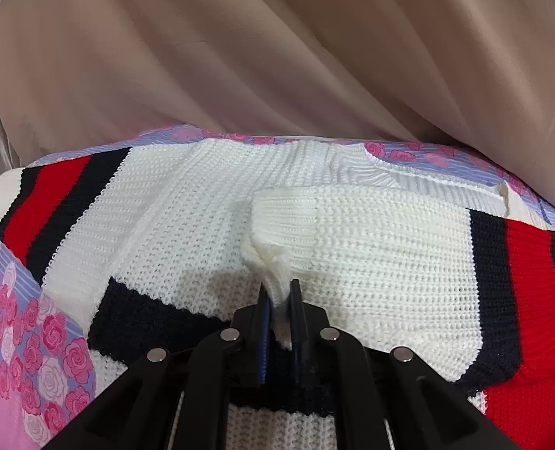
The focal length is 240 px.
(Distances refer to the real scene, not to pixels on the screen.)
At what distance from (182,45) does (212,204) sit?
19.6 cm

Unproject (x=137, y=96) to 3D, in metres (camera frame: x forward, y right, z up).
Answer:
(0.252, -0.192, 0.176)

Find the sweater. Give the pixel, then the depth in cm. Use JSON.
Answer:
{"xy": [210, 222], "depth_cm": 14.2}

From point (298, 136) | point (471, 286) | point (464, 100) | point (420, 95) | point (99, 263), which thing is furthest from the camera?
point (298, 136)

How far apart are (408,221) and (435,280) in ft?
0.125

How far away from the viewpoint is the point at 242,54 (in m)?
0.196

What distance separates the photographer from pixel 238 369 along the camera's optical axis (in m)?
0.065

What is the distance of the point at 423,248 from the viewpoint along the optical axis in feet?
0.388

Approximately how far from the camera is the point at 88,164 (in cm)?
18.6

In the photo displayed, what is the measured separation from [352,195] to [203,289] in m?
0.098

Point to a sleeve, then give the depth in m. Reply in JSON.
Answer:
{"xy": [389, 253], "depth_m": 0.117}

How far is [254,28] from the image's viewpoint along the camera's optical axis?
0.169 m

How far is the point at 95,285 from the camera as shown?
0.119m

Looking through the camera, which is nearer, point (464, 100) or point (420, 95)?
point (464, 100)

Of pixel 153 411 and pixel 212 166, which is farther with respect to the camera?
pixel 212 166

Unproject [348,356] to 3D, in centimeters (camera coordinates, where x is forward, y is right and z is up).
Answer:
(6.4, 2.2, -4.1)

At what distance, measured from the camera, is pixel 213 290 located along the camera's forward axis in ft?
0.389

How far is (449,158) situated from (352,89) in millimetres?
137

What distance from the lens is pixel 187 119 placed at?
11.23 inches

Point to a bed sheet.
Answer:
(18, 347)
